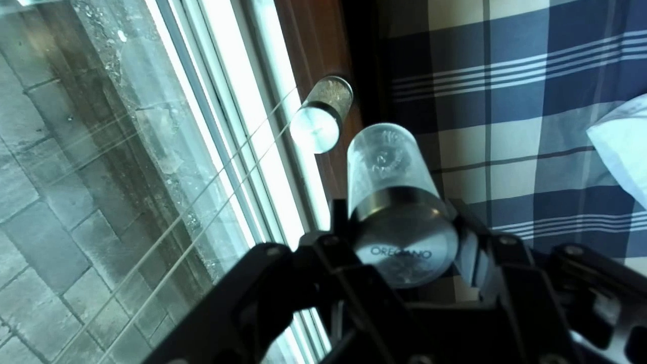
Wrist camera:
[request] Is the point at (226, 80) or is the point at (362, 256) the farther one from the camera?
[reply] The point at (226, 80)
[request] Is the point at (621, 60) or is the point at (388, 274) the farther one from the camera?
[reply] The point at (621, 60)
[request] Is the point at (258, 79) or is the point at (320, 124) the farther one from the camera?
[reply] The point at (258, 79)
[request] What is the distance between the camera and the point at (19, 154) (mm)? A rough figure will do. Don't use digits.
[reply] One thousand three hundred seventy-nine millimetres
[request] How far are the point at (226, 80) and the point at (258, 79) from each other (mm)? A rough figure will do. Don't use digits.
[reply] Forty-three millimetres
